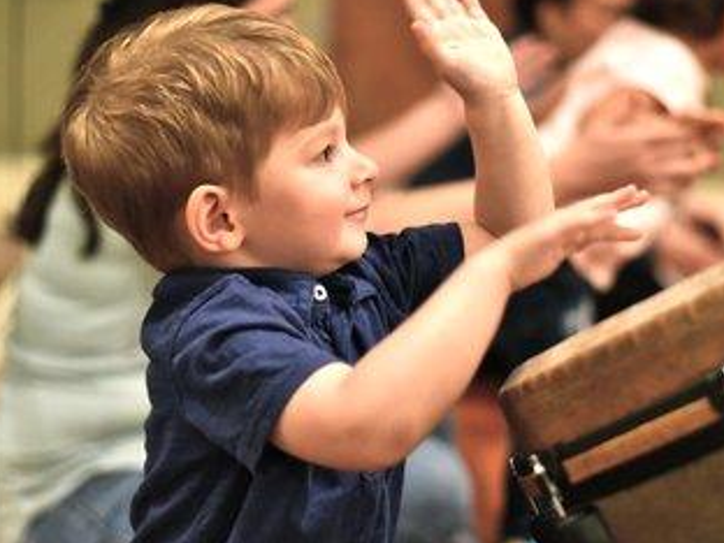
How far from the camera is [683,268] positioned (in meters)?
4.02

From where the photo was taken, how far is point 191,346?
4.38 ft

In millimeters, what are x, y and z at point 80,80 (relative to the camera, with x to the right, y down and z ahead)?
(-212, -144, 1464)

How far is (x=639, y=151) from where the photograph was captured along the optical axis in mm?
2075

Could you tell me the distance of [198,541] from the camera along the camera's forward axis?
1.42 metres

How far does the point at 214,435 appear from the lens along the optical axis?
4.39 feet

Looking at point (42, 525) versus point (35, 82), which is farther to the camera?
point (35, 82)

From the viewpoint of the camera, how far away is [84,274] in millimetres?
2543

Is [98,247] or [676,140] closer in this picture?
[676,140]

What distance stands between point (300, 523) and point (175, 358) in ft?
0.48

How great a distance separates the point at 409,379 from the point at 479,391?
272 cm

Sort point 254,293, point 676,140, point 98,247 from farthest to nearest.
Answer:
1. point 98,247
2. point 676,140
3. point 254,293

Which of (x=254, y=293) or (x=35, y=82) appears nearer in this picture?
(x=254, y=293)

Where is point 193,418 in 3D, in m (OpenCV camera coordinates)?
(-0.12, 0.10, 1.36)

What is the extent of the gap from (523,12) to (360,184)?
278cm

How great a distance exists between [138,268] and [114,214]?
108cm

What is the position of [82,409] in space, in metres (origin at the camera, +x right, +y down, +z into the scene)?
(-0.37, 0.18, 2.56)

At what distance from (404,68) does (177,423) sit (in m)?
4.51

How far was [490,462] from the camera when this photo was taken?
11.1 feet

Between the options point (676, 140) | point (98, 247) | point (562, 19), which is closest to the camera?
point (676, 140)

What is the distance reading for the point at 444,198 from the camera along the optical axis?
2.20 meters

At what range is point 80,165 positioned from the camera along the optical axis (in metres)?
1.43

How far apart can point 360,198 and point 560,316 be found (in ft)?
5.41
